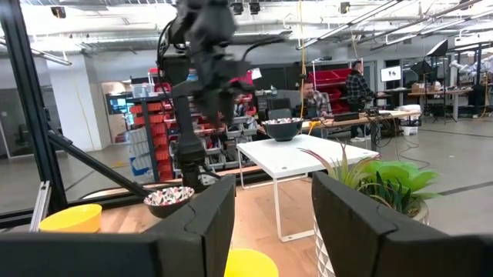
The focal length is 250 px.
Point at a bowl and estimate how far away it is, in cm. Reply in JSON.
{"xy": [281, 131], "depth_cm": 66.8}
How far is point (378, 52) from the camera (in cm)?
497.7
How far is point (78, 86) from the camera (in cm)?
460.4
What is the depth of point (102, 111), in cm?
475.1
